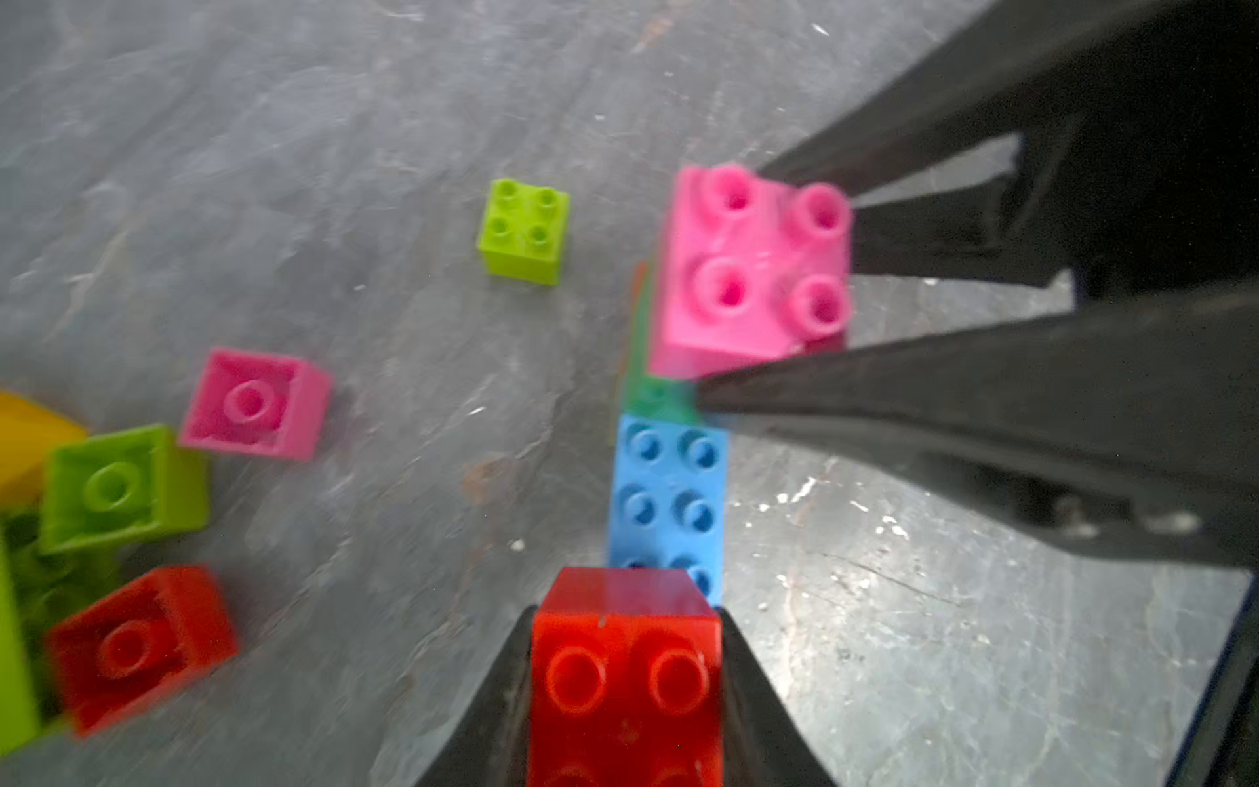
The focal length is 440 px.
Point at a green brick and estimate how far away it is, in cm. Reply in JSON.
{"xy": [526, 211], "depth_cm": 18.3}
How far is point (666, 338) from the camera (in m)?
0.071
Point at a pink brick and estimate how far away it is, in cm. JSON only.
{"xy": [754, 302], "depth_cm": 7.3}
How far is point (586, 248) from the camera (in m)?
0.204
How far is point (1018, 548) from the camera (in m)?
0.187
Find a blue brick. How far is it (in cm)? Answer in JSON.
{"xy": [666, 509], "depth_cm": 11.9}
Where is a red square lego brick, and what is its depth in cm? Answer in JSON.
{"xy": [128, 651], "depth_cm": 13.3}
